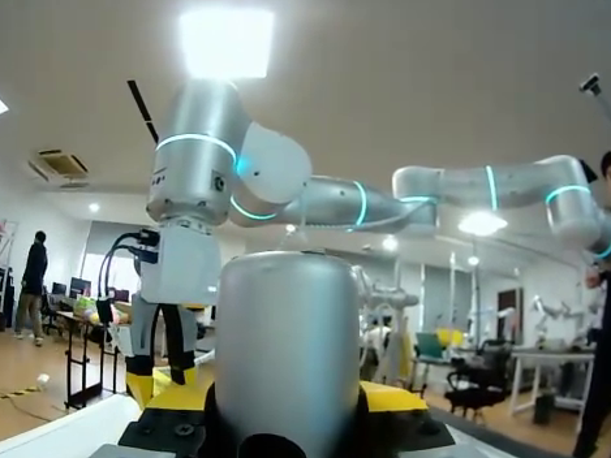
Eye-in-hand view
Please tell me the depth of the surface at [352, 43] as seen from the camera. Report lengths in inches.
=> Estimated at 61.5 inches.
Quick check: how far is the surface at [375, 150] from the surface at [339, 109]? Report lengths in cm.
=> My estimate is 67.4 centimetres.
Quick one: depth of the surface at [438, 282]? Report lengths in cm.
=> 508.1 centimetres.
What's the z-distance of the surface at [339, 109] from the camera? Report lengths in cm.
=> 221.9 centimetres from the camera.
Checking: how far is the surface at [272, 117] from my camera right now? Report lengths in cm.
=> Looks like 236.2 centimetres.
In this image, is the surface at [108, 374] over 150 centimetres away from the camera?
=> Yes.
